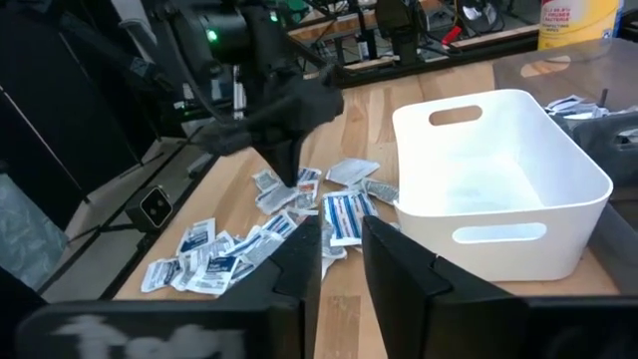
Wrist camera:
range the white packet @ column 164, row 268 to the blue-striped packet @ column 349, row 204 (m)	0.221
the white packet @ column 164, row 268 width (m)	0.045
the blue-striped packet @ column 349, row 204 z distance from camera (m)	0.365
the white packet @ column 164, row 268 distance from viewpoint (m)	0.367
